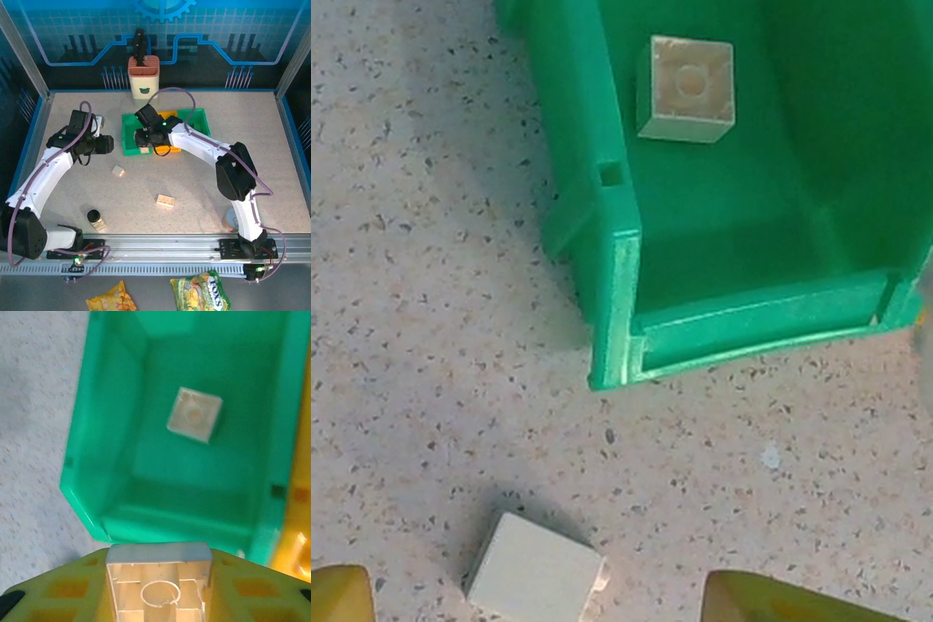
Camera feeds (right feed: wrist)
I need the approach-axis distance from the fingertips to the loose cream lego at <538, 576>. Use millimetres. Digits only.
114
